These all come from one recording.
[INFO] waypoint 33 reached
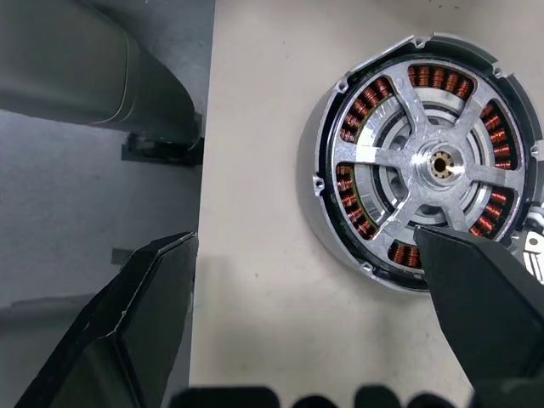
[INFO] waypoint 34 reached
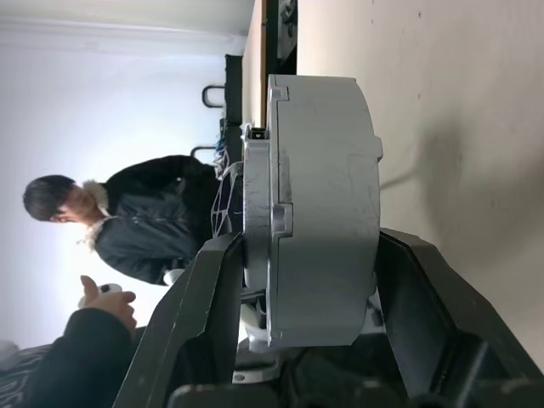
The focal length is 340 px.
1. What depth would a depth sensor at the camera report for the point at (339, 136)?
93 mm
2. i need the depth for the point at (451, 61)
190 mm
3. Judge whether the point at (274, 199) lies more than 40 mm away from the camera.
yes
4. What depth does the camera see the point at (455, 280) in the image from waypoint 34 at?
70 mm
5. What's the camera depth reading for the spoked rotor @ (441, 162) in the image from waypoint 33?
117 mm
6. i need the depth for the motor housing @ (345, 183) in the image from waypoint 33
117 mm
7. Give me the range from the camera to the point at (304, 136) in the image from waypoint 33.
131 mm
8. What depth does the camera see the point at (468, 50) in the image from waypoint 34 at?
178 mm
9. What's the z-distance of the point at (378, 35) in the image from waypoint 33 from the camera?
142 mm
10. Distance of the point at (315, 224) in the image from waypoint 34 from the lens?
85 mm
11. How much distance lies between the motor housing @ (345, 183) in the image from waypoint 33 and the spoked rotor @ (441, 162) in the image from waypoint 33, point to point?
35 mm
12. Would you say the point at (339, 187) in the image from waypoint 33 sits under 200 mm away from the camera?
yes
